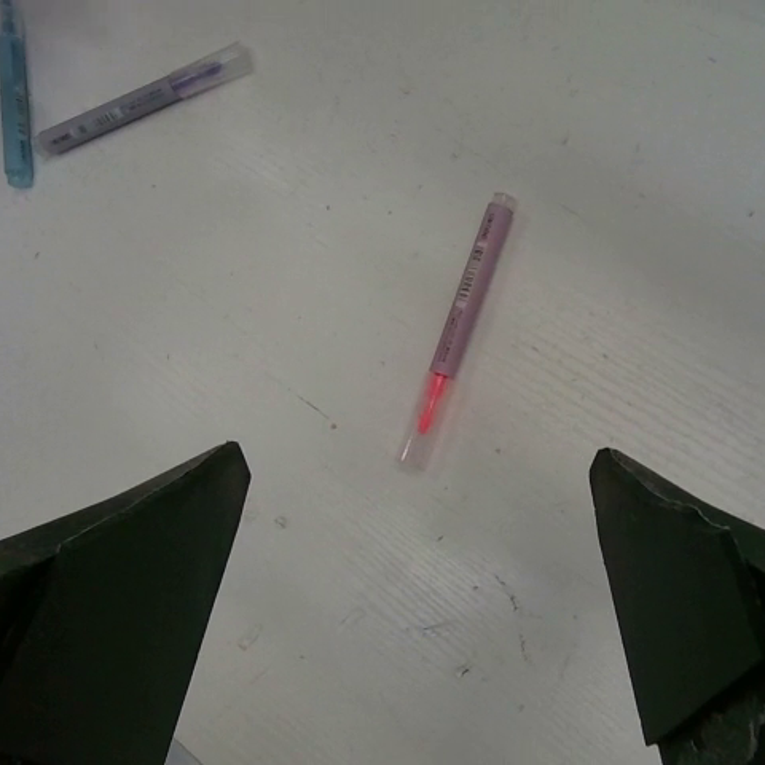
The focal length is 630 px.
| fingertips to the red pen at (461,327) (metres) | 0.119 |
